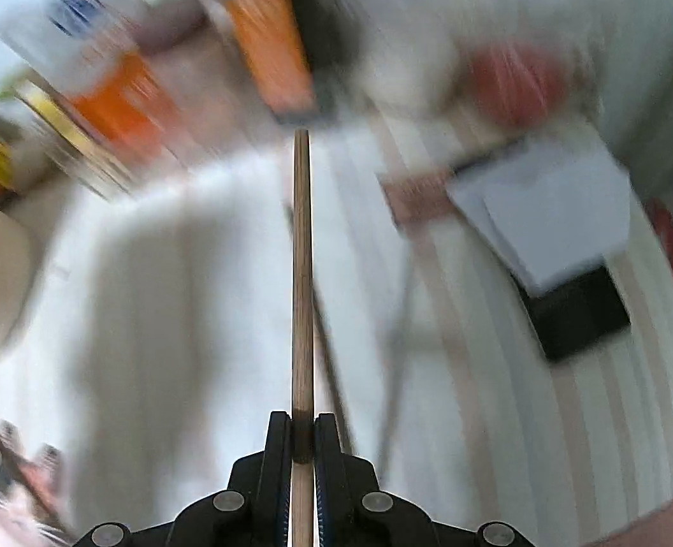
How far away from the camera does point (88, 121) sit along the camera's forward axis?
0.21 meters

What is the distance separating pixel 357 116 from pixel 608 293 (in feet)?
0.60

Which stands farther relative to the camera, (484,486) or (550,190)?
(550,190)

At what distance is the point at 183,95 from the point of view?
224 mm

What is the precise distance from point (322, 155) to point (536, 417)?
18.6cm

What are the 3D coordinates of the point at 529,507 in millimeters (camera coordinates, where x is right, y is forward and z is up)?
(91, 140, -103)

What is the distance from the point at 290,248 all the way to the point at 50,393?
180mm

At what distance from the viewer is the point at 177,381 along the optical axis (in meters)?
0.19

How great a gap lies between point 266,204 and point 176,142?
0.09 m

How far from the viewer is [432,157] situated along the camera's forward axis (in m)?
0.22

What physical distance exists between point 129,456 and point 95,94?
22.0 centimetres

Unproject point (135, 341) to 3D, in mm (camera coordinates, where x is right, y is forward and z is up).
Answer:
(-114, 199, -36)

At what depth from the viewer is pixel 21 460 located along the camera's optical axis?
6.90 inches

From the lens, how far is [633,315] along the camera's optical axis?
0.17 metres

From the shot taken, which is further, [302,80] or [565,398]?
[302,80]

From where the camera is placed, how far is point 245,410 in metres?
0.18

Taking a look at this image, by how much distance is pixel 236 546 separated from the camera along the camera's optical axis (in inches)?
2.34

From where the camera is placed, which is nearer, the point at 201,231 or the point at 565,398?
the point at 565,398

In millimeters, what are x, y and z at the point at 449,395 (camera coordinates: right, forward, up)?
(52, 168, -54)

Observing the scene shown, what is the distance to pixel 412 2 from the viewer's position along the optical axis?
0.19 m

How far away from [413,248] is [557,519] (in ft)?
0.51
